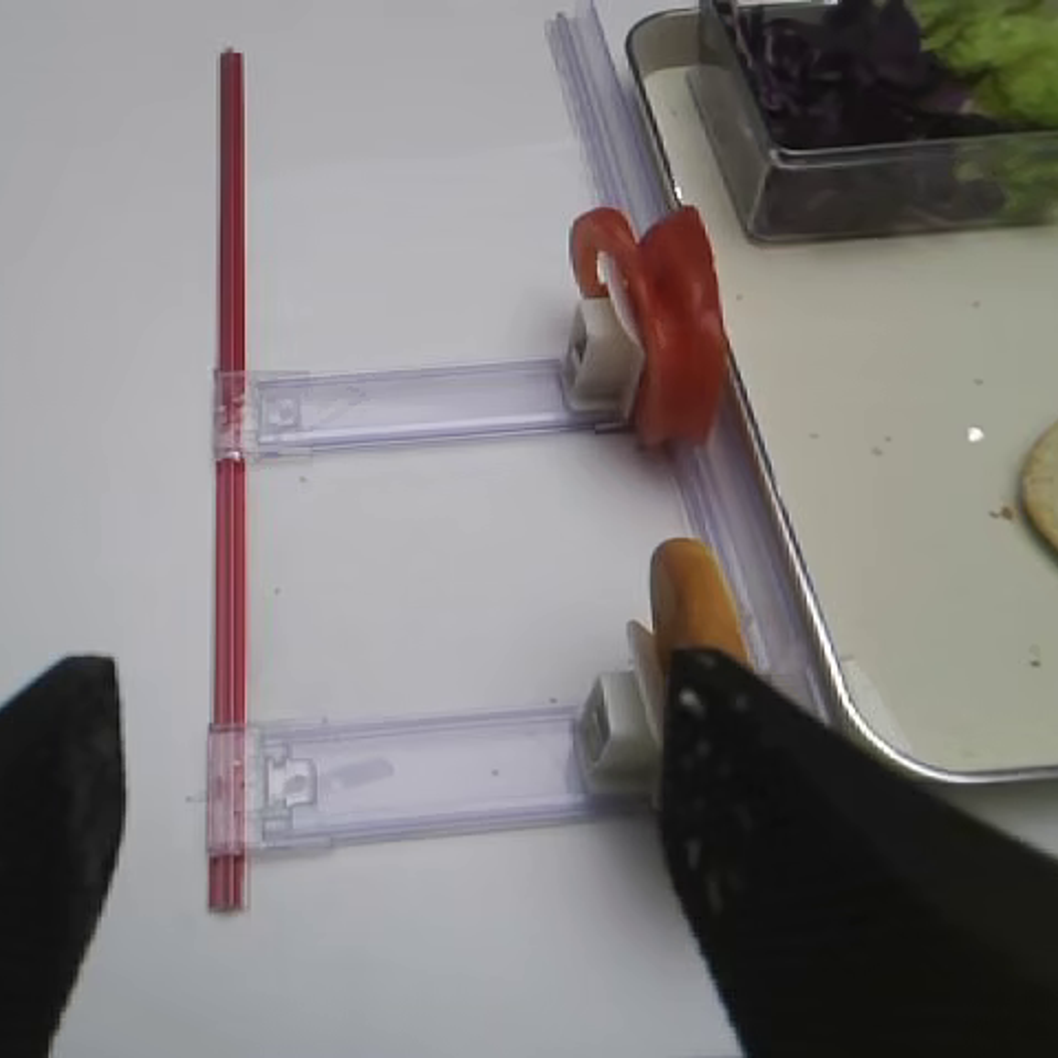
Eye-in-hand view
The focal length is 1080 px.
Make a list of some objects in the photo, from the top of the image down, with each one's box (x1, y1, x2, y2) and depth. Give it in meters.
- purple lettuce: [719, 0, 1003, 150]; 0.456 m
- clear plastic strip: [549, 2, 842, 721]; 0.383 m
- red rod: [209, 51, 247, 910]; 0.358 m
- clear plastic strip: [216, 357, 622, 458]; 0.408 m
- clear plastic strip: [207, 708, 650, 853]; 0.331 m

